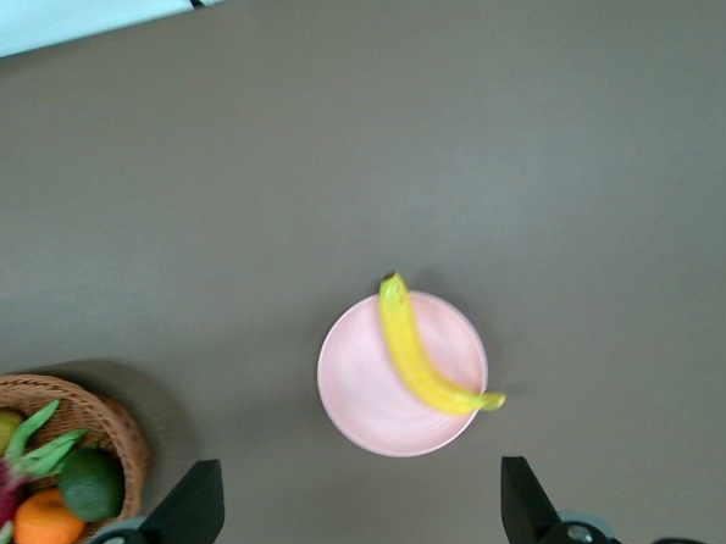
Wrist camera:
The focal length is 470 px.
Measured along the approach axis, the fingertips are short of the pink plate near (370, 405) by 40.6 cm.
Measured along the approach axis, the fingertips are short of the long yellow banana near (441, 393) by 37.8 cm.
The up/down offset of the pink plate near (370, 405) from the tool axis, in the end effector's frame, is 12.4 cm down.
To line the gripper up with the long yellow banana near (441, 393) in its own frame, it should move 7.0 cm to the right and 10.0 cm down.
